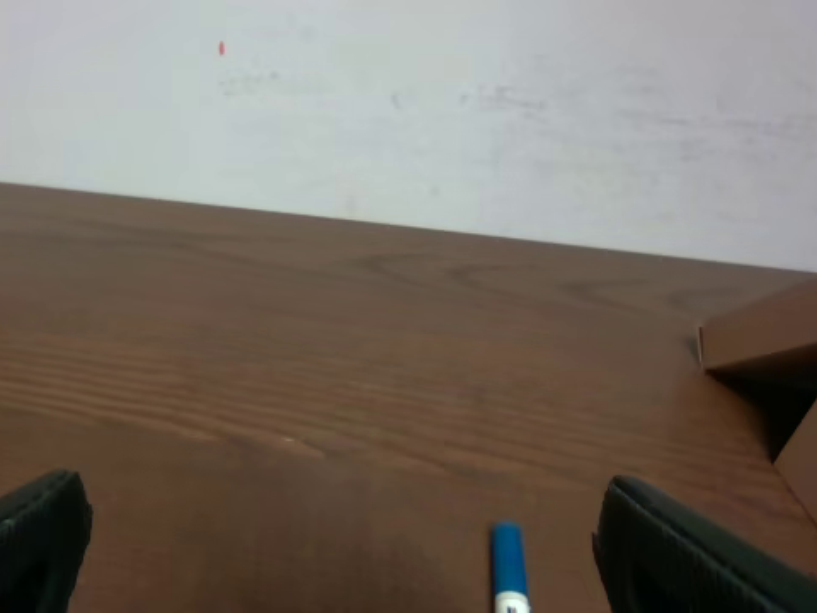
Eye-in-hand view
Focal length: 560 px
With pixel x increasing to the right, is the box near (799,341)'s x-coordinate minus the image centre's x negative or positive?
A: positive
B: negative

A

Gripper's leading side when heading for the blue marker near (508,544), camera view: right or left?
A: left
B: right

B

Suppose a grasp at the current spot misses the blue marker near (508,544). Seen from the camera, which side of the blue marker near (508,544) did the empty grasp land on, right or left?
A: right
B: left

B

